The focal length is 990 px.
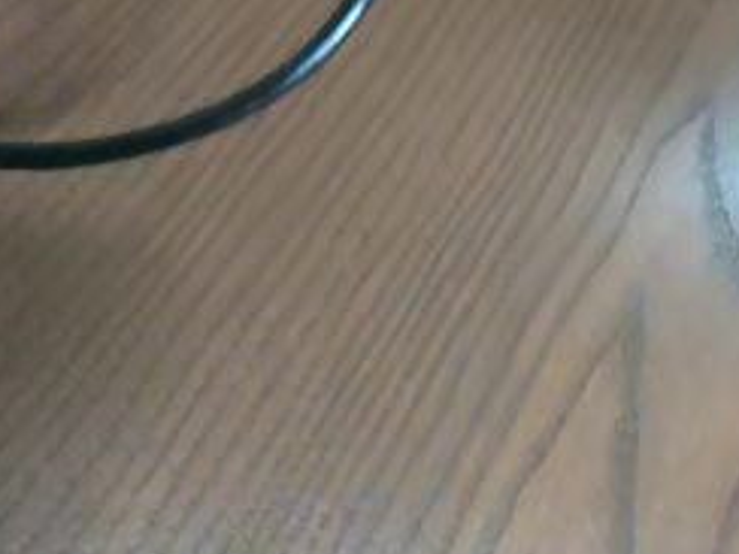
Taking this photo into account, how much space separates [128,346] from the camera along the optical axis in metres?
0.194

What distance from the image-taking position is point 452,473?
0.737ft

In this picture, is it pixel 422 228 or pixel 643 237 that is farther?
pixel 643 237

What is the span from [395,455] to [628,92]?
0.484ft

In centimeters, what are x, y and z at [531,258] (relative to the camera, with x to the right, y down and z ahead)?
(4.3, -0.5, 25.7)

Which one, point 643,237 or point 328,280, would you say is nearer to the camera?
point 328,280

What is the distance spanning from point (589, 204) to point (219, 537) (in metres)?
0.141

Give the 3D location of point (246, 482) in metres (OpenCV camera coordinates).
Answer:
(-0.023, 0.040, 0.199)

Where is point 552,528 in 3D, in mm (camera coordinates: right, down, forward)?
(45, 61, 235)

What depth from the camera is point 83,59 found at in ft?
0.677

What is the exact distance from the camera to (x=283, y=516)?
0.657 feet

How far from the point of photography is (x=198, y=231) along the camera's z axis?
209mm

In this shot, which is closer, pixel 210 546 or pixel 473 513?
pixel 210 546

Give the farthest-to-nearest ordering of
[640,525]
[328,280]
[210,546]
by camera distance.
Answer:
[640,525] → [328,280] → [210,546]

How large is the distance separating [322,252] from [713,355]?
134 mm

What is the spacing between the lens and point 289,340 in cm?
21.2

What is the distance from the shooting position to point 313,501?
0.205 metres

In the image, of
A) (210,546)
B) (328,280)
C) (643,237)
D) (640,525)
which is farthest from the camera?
(643,237)

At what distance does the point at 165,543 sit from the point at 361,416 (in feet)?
0.163

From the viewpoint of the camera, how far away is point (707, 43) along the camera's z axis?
332 mm

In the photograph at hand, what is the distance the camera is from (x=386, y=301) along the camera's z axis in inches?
9.00

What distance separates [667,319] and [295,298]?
0.397ft

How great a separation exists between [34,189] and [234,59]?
0.181ft
